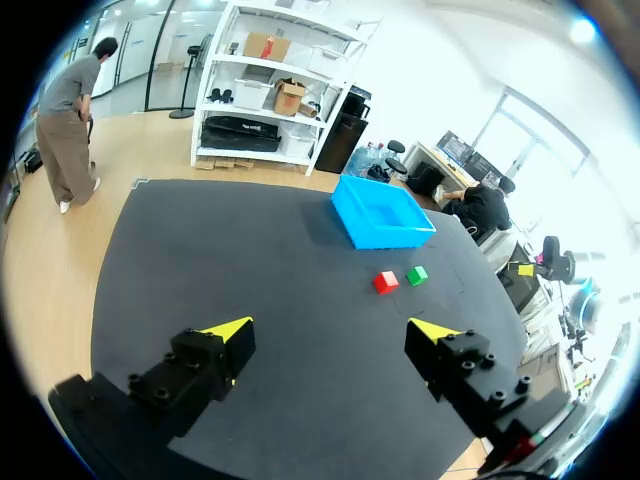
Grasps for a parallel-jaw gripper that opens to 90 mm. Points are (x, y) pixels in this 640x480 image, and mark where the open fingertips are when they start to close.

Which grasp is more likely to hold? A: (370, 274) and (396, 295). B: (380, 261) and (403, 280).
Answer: A

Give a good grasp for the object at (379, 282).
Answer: [[376, 272], [390, 298]]

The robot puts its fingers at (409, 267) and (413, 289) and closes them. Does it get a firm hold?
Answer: Yes

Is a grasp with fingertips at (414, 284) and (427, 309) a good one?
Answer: No

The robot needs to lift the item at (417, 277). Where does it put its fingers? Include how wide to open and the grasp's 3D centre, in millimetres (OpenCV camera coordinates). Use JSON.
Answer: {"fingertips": [[406, 266], [422, 290]], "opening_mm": 66, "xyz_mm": [185, 74, 429]}

